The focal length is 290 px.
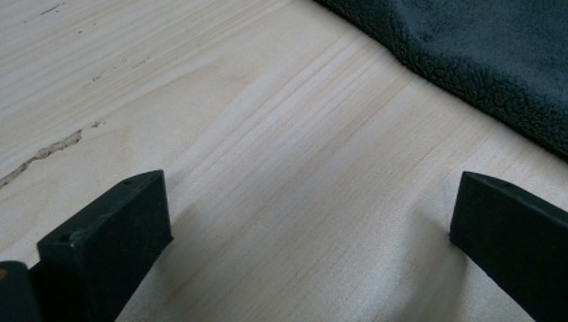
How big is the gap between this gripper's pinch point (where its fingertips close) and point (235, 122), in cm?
3.8

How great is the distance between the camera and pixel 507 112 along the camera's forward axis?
11.5 centimetres

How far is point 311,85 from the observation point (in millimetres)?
126

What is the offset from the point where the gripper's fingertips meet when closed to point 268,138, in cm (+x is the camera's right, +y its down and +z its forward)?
(-1.6, -1.6, 0.1)

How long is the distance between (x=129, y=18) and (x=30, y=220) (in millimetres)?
105

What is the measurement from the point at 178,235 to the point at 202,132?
0.041m

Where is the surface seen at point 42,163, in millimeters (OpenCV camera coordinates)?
(-93, 1, 110)

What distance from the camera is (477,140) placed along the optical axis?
0.374 feet

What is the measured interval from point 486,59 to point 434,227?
0.252 ft

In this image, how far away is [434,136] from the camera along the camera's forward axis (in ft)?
0.377

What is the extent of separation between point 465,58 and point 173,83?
0.126 metres

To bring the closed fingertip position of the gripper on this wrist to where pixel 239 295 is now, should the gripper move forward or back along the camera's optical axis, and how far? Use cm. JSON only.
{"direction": "back", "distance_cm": 2.4}

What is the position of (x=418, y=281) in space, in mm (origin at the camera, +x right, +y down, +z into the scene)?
(42, 38, 91)

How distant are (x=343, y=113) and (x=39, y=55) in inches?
5.65

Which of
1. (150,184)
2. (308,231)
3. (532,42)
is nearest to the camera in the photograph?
(150,184)

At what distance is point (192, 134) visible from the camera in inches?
4.54

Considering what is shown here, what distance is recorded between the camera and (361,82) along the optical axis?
12.7 centimetres

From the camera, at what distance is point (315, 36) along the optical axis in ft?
0.458

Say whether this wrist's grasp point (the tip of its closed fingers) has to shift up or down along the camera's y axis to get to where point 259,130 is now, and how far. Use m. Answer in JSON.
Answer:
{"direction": "up", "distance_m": 0.020}

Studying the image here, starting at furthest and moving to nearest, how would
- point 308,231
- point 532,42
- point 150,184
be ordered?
1. point 532,42
2. point 308,231
3. point 150,184

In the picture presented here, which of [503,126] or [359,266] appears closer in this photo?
[359,266]

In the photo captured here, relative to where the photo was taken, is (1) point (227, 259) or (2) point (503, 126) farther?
(2) point (503, 126)

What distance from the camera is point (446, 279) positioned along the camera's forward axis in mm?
91

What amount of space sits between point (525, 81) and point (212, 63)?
0.426 ft

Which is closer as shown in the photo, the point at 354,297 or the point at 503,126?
the point at 354,297

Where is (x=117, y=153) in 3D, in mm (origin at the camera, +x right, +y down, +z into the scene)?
(-65, -3, 112)

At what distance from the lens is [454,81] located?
0.400 ft
